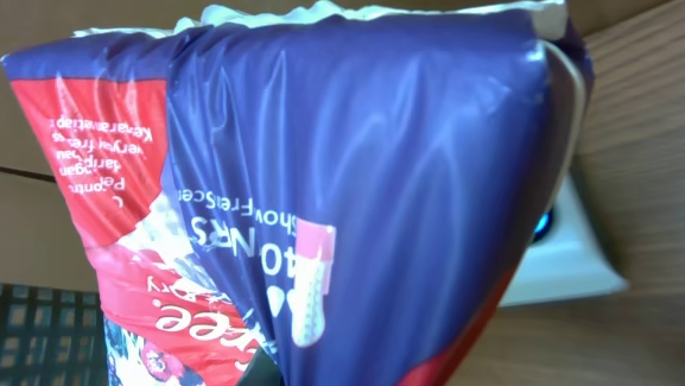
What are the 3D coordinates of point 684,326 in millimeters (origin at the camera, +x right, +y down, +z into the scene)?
(166, 64, 191)

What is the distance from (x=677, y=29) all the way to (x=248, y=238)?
0.872 ft

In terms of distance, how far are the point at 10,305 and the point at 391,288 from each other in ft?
1.634

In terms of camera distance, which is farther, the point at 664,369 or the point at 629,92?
the point at 629,92

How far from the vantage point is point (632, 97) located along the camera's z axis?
22.4 centimetres

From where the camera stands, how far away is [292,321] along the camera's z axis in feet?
0.243

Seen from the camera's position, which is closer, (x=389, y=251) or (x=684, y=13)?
(x=389, y=251)

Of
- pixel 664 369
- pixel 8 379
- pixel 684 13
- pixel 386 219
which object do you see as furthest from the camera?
pixel 8 379

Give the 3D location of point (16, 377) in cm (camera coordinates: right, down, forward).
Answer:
(-32.9, 18.6, 37.8)

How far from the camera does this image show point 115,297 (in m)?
0.108

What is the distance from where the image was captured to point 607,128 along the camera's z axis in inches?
9.07

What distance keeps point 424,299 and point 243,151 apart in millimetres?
45

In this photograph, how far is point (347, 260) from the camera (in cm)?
7.1

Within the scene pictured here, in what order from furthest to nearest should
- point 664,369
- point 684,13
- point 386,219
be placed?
point 684,13
point 664,369
point 386,219

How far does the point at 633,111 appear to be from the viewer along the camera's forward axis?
22.2cm

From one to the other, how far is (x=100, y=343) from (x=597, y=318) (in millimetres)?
494

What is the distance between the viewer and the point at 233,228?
0.080 metres

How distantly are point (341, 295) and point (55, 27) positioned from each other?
11.16 inches

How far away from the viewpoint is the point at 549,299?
234 mm

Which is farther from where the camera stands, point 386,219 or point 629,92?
point 629,92

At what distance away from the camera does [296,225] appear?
0.242 ft

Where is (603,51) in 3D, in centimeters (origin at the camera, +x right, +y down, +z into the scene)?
(16.2, -8.8, 24.0)
